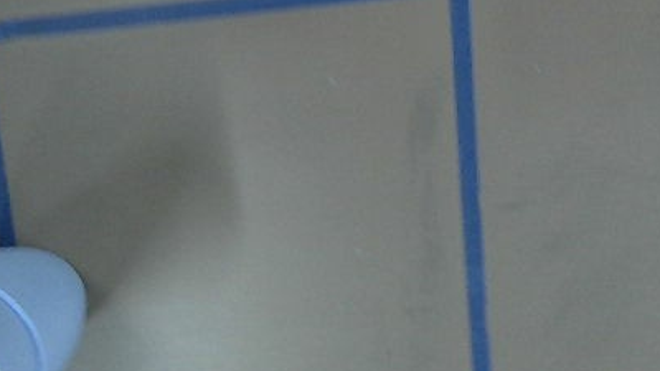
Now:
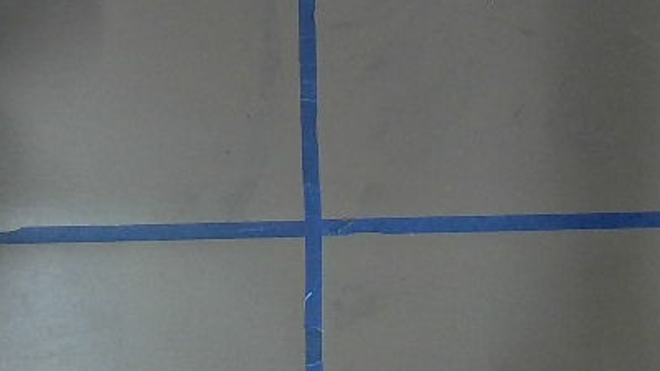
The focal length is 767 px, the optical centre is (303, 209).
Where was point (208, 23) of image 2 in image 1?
[358, 216]
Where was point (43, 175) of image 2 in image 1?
out of view
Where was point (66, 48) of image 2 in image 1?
[202, 256]
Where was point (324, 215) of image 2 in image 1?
out of view
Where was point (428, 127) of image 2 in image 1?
[612, 309]
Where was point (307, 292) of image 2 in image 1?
out of view
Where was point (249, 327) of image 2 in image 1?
out of view
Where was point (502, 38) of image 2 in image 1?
out of view
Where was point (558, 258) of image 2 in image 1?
out of view
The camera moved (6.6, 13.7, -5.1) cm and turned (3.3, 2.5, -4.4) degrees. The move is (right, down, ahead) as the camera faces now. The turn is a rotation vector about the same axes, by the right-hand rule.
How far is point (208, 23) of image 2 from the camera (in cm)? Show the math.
Same point in image 1: (358, 216)
Lens distortion: small
Without the rotation = (358, 216) rotated by (-3.3, -2.5, 4.4) degrees = (322, 263)
Disparity in y = 263 − 23 = 240 px
Pixels from centre = 263 − 209 = 54 px
Depth = (focal length × move down − pixels from centre × move ahead) / disparity = (767 × 13.7 − 54 × (-5.1)) / 240 = (10507.9 − (-275.4)) / 240 = 10783.3 / 240 = 44.9 cm
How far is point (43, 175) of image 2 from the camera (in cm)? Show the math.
Same point in image 1: out of view, so can't triangulate
Depth by eye ≈ 45.7 cm
